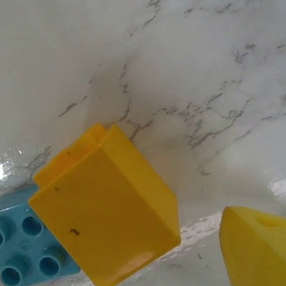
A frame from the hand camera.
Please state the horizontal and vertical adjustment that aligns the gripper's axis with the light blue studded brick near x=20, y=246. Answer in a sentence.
Translate 3.1 centimetres left and 2.5 centimetres down.
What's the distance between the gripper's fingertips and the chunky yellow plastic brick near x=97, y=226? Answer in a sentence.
The gap is 0.6 centimetres.
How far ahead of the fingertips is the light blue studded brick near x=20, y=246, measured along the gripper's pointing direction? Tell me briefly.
The light blue studded brick near x=20, y=246: 1.3 centimetres.
